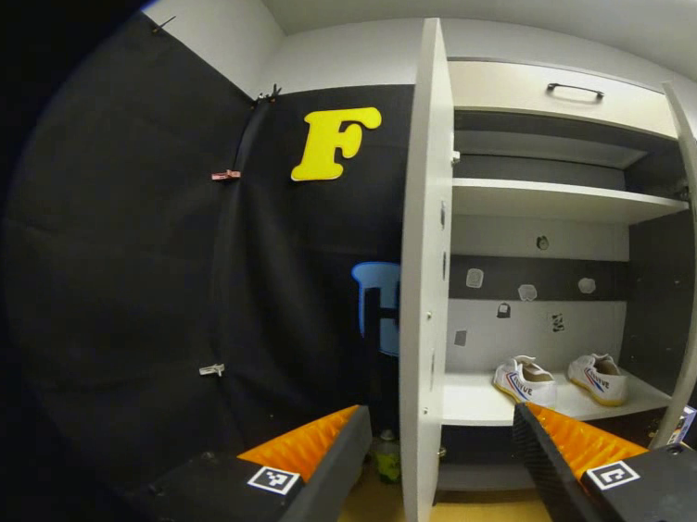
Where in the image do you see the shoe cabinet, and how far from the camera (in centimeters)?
[557, 202], 44.4 centimeters

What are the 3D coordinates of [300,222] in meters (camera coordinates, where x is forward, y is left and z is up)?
(0.952, 0.159, 0.139)

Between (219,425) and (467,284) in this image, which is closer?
(467,284)

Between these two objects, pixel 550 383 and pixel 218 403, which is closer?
pixel 550 383

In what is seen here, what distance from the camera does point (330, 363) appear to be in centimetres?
91.4

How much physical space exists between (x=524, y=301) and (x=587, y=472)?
0.664m

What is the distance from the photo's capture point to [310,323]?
92.8cm

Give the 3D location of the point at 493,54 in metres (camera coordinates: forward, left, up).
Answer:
(0.838, -0.503, 1.005)

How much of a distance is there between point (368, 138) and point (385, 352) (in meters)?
0.789

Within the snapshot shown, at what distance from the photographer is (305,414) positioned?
927 millimetres

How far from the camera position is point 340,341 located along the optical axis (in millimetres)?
909

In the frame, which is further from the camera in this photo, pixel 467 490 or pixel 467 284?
pixel 467 284

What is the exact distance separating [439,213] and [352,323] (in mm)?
696

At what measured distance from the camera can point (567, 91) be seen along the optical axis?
0.361 m

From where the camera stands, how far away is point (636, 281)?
1.484ft

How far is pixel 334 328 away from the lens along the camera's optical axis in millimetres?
915

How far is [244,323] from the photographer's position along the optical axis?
94.5 centimetres

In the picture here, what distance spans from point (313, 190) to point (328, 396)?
2.541 feet
